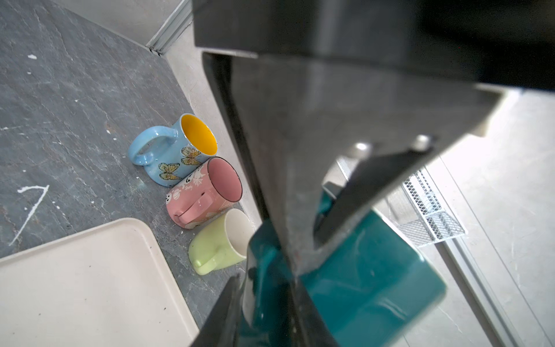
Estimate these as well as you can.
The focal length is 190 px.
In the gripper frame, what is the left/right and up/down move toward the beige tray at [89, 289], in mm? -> Move the gripper 202 mm left and 120 mm down.
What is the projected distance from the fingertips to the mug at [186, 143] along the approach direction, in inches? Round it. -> Approx. 9 in.
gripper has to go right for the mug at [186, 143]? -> no
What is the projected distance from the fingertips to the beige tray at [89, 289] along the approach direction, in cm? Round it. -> 8 cm along the approach axis.
